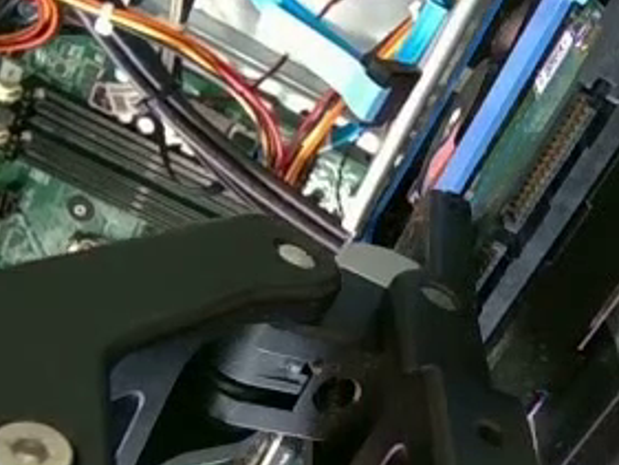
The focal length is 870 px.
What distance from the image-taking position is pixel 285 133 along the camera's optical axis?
0.391 metres

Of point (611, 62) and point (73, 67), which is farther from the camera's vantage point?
point (73, 67)

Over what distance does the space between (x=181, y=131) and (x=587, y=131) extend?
206 mm

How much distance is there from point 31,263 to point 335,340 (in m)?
0.041

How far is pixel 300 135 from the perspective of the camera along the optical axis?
0.317 metres

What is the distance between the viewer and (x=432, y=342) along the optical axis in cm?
10.4

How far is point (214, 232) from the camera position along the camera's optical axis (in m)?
0.111

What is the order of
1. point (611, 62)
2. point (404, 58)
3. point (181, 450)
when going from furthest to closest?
point (404, 58) → point (611, 62) → point (181, 450)

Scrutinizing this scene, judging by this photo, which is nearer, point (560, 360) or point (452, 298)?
point (452, 298)

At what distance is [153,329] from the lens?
0.090 metres

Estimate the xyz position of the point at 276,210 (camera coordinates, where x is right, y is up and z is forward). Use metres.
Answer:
(-0.011, 0.007, 0.319)

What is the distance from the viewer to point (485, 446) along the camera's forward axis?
0.086 metres

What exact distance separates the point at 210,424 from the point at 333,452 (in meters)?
0.016

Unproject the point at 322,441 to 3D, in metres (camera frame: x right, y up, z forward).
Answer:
(0.002, -0.027, 0.113)

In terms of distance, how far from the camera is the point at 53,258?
0.310ft

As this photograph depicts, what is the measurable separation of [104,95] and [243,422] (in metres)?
0.288

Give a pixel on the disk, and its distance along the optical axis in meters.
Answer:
(569,124), 0.134 meters

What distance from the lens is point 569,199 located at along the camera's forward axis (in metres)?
0.135
